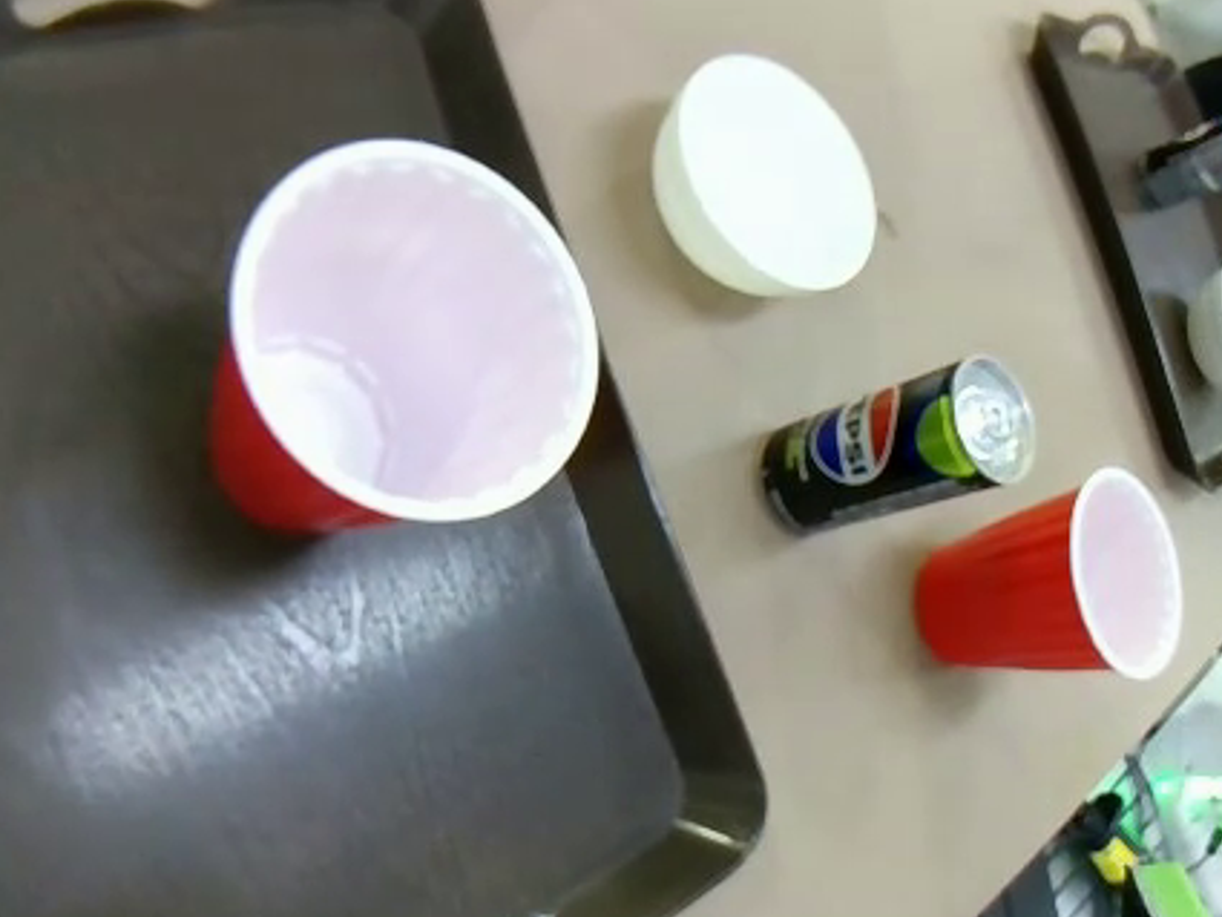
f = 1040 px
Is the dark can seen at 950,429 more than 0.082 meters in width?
No
